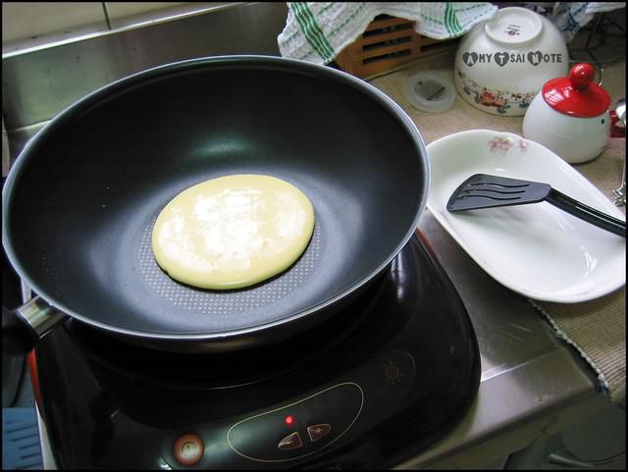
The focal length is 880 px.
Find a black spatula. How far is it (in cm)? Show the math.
Pixel: (524, 195)
Opposite edges: (457, 187), (624, 223)
Size in the image = sqrt((624 - 457)**2 + (223 - 187)**2) = 171 px
Actual size ~ 14.6 cm
Distance = focal length * actual size / size in the image = 880 * 14.6 / 171 = 75.1 cm
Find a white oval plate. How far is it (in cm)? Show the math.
Pixel: (527, 230)
Opposite edges: (431, 143), (615, 288)
Size in the image = sqrt((615 - 431)**2 + (288 - 143)**2) = 234 px
Actual size ~ 20.0 cm
Distance = focal length * actual size / size in the image = 880 * 20.0 / 234 = 75.2 cm
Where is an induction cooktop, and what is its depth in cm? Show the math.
Pixel: (273, 389)
Opposite edges: (45, 420), (477, 357)
Size in the image = sqrt((477 - 45)**2 + (420 - 357)**2) = 437 px
Actual size ~ 32.2 cm
Distance = focal length * actual size / size in the image = 880 * 32.2 / 437 = 64.8 cm
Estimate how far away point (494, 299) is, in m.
0.740
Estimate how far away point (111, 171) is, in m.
0.812
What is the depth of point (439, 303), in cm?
69.3
